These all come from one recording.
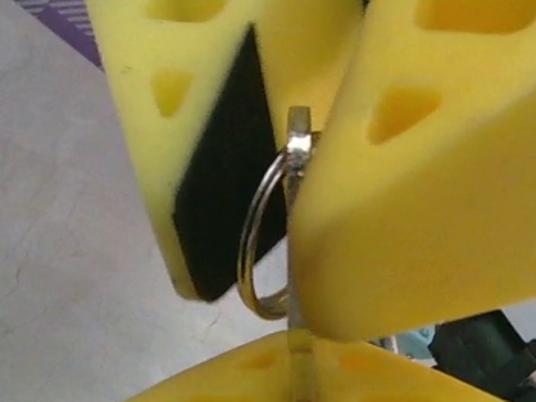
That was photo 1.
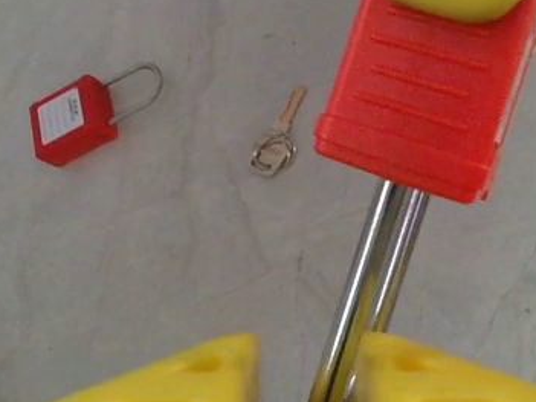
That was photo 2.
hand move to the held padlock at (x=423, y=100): Right by 13 millimetres; up by 46 millimetres; back by 5 millimetres.
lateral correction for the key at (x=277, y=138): Left.
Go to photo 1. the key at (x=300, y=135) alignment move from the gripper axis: Left by 1 millimetre; up by 44 millimetres.
